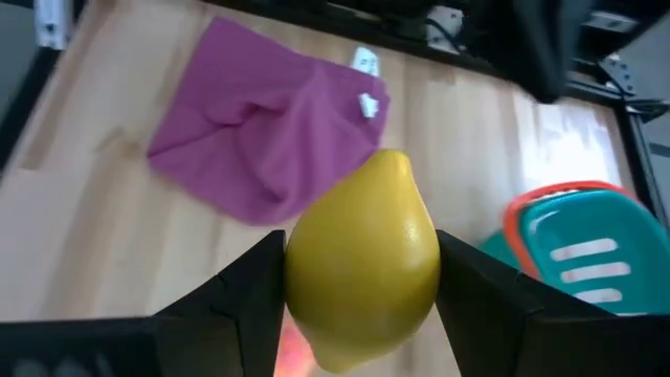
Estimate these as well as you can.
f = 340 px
* **breadth of the yellow toy lemon at (361, 278) (cm):** 4.3
